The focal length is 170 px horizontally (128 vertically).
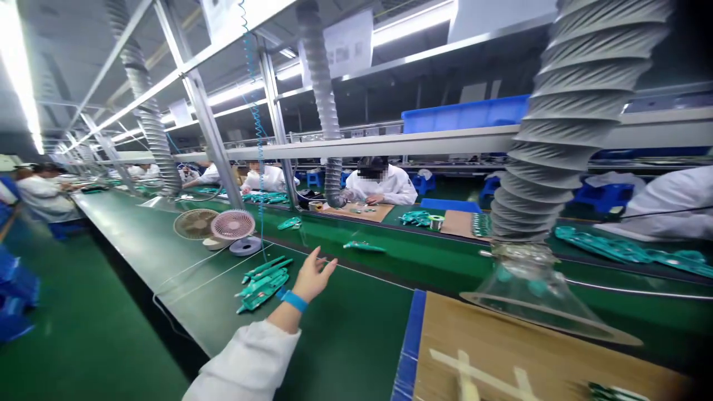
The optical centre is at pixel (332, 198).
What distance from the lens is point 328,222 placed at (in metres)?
1.020

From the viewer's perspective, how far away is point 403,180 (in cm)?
120.5

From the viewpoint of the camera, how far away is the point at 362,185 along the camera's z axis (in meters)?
1.294

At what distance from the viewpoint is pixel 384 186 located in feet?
4.047

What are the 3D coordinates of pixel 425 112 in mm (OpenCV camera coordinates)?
(216, -264, 403)

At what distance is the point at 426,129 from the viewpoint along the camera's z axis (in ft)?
1.386

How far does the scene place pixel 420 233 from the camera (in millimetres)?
747

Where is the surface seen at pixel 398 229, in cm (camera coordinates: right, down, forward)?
(30.6, 19.2, 80.4)

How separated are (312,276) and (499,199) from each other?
1.298ft

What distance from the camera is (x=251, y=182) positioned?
1.929 meters

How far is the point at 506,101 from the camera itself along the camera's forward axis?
13.82 inches

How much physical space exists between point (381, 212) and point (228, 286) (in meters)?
0.799

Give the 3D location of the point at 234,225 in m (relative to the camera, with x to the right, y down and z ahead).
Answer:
(-0.346, 0.128, 0.609)

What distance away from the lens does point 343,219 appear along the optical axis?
0.947m
